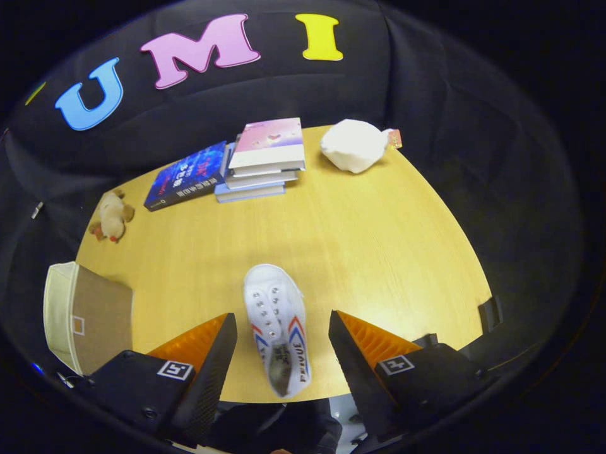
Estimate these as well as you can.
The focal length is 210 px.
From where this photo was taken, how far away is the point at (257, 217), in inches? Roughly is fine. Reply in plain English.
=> The camera is separated from the point at (257, 217) by 17 in.
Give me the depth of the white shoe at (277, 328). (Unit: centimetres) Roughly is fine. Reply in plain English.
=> The range from the camera to the white shoe at (277, 328) is 24 cm.
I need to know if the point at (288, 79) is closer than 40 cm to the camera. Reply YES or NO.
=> NO.
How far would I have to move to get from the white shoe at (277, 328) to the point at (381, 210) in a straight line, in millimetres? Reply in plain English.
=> Measured in 3D, the distance from the white shoe at (277, 328) to the point at (381, 210) is 314 mm.
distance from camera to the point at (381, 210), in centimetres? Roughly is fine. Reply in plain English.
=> Measured from the camera, the point at (381, 210) is 40 cm away.
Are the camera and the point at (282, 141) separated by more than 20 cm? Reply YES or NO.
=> YES.
